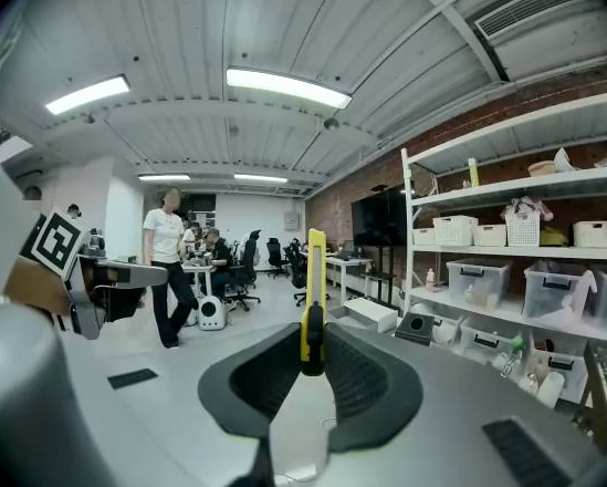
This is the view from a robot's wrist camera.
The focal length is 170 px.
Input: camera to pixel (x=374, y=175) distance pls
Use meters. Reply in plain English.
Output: From the lens, pixel (x=374, y=175) is about 2.69 meters away.
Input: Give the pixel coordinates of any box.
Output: (x=372, y=311)
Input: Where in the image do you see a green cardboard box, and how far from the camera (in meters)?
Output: I don't see the green cardboard box anywhere in the frame.
